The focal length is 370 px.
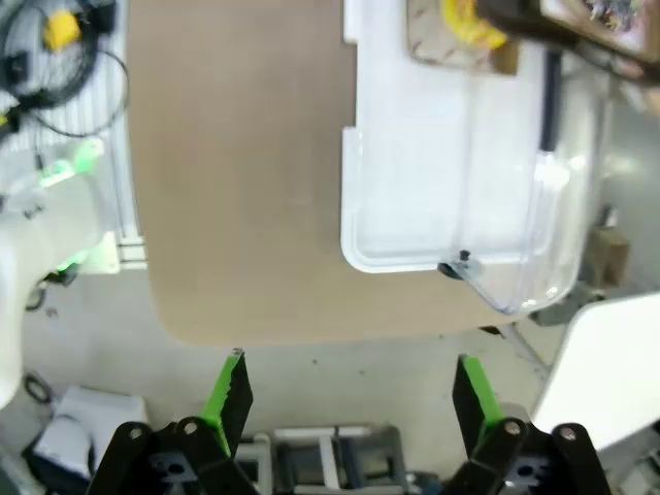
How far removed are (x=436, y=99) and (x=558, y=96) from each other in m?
0.20

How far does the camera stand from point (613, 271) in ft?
4.87

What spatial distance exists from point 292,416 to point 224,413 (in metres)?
1.98

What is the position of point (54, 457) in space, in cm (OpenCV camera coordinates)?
(-124.9, 90.4, 117.1)

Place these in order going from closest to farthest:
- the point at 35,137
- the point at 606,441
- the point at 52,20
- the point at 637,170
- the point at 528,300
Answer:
the point at 528,300, the point at 52,20, the point at 35,137, the point at 606,441, the point at 637,170

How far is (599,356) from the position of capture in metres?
0.69

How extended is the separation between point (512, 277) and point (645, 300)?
0.49 metres

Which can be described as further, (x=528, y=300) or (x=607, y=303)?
(x=607, y=303)

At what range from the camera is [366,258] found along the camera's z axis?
46.6 centimetres

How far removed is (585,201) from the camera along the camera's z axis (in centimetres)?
30.0

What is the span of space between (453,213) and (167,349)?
1.52 m

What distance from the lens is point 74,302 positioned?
4.753ft

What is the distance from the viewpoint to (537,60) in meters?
0.39

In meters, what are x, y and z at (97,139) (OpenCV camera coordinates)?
(-0.385, -0.193, 0.512)

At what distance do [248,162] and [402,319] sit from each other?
1.018ft

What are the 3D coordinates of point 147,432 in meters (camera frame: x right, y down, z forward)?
(-0.050, 0.048, 0.085)

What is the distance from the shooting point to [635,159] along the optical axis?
135.4 cm

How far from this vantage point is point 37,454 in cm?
116.1

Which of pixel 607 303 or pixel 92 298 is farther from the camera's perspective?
pixel 92 298

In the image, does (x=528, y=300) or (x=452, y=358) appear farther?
(x=452, y=358)

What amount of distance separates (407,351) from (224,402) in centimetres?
180.0

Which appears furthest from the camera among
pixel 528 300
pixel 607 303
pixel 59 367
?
pixel 59 367

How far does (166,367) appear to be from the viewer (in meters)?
1.62
